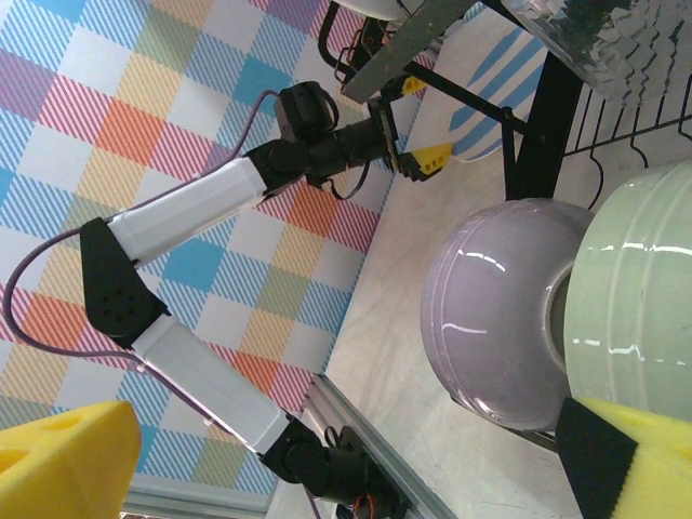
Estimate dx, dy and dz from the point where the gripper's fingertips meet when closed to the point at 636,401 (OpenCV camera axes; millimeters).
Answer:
(102, 14, 54)

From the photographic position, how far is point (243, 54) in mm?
775

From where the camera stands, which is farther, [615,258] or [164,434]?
[164,434]

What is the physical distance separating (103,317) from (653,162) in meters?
0.506

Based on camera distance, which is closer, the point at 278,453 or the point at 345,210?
the point at 278,453

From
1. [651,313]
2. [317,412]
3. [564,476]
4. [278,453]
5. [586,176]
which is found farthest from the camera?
[317,412]

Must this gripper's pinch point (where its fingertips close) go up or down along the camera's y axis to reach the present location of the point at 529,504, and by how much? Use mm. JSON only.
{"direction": "down", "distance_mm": 160}

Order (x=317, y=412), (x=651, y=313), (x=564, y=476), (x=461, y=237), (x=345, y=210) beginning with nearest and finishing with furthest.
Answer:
(x=651, y=313) → (x=461, y=237) → (x=564, y=476) → (x=317, y=412) → (x=345, y=210)

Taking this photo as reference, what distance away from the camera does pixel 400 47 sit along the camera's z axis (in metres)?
0.236

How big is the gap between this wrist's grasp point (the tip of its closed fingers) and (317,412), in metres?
0.717

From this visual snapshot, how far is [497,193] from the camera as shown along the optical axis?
51.6 centimetres

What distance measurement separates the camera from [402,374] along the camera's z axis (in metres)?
0.570

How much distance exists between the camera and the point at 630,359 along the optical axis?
14.7 cm

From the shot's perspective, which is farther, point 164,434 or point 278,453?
point 164,434

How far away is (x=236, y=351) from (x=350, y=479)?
0.369 m

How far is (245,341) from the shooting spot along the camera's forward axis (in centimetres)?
80.9

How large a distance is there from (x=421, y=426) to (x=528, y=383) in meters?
0.293

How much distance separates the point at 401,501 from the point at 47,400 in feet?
2.007

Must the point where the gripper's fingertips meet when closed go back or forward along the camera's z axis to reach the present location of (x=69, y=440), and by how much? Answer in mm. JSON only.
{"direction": "back", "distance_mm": 21}

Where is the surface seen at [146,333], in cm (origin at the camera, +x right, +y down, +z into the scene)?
(-20.8, 7.8, 45.3)

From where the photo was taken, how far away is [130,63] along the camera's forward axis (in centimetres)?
71.6

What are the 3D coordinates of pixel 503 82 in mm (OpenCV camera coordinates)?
(218, -239, 567)

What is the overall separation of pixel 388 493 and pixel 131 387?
1.651ft

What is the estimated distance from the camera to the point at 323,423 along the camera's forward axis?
28.61 inches

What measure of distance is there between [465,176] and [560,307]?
40.0 centimetres

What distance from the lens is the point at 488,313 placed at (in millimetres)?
235

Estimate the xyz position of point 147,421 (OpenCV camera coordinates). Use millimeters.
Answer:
(-349, 289, 762)
